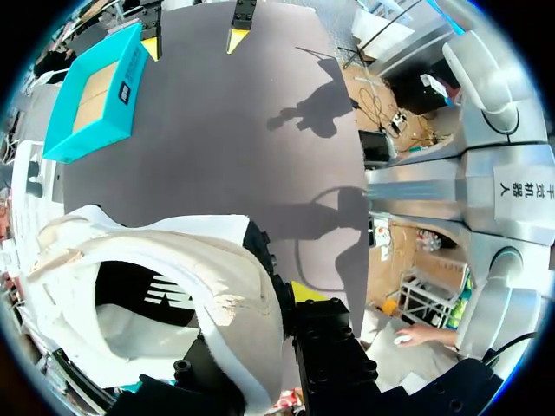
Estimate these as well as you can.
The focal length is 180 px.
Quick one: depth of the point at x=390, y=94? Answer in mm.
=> Approx. 1445 millimetres.
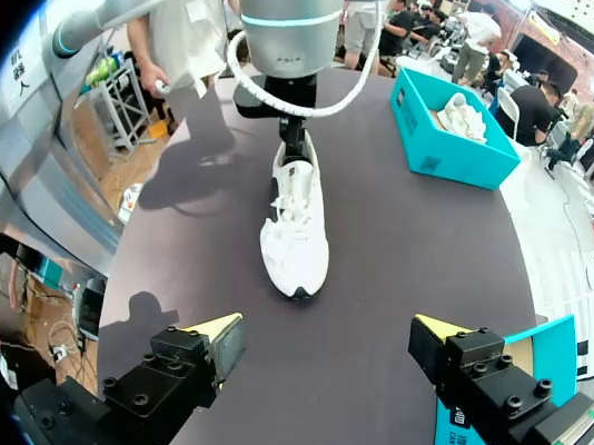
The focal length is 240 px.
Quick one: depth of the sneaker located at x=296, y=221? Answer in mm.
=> Approx. 349 millimetres.
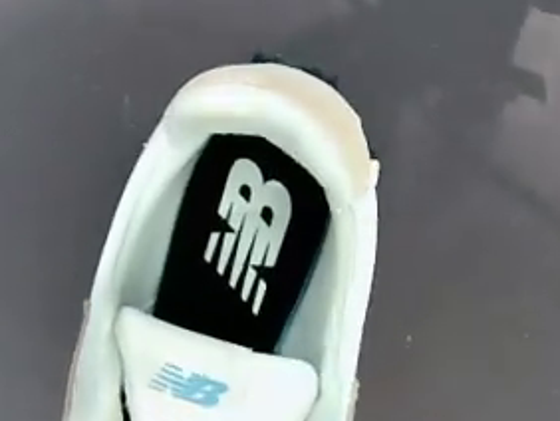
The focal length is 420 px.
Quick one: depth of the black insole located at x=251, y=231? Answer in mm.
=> Approx. 166 millimetres.
